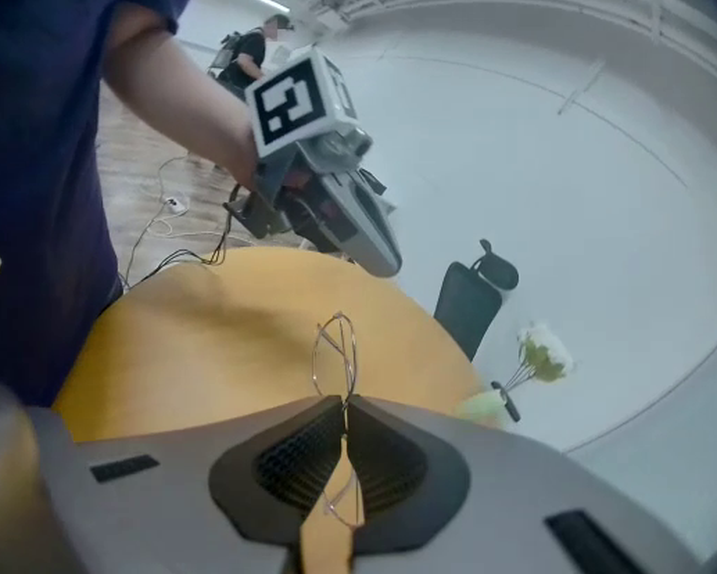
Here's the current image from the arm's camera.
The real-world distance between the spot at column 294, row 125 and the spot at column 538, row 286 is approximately 1299 millimeters.
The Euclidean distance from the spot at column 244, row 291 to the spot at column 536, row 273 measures 1314 millimeters.
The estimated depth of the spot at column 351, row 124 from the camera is 145 millimeters.
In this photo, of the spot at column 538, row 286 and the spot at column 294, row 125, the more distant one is the spot at column 538, row 286.
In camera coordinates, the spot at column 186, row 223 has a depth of 1364 millimeters.
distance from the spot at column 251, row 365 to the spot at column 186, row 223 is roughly 1752 millimeters
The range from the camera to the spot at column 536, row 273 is 953 millimeters.
